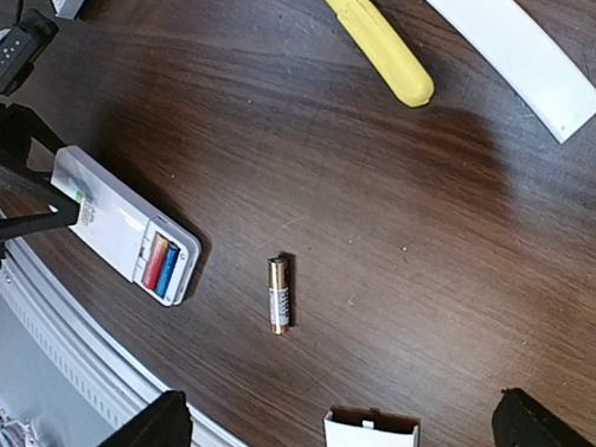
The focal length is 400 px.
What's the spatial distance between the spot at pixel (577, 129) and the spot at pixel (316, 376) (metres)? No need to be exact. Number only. 0.19
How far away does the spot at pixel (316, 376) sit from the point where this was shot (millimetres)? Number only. 228
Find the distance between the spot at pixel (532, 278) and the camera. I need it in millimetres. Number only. 161
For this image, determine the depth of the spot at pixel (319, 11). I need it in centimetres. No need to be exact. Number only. 18
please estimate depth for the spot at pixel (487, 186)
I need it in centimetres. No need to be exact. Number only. 16
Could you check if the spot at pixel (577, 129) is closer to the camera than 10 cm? no
